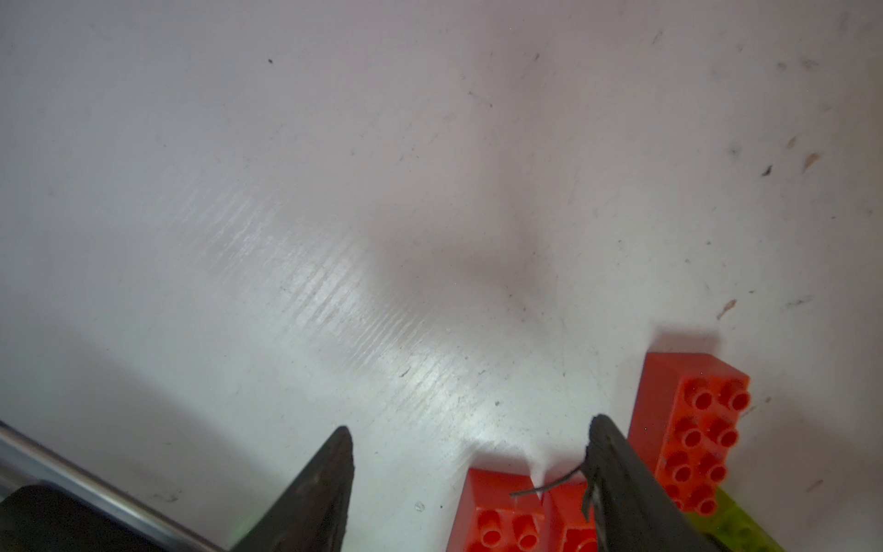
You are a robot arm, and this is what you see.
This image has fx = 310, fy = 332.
How far should you strafe to line up with the studs-up red brick at x=691, y=401? Use centimetres. 9.9 centimetres to the right
what is distance of the studs-up red brick at x=691, y=401 to the camera
Use centimetres. 12.3 centimetres
